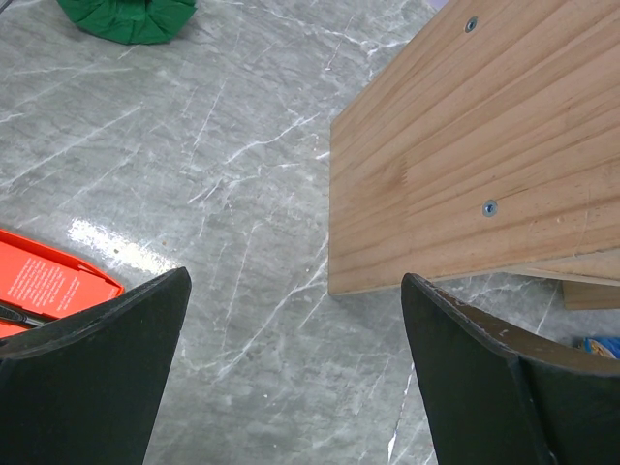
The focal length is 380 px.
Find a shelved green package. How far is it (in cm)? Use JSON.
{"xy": [126, 21], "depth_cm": 33.9}
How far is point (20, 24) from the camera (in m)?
0.331
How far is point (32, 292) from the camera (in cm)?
28.2
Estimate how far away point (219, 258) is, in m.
0.358
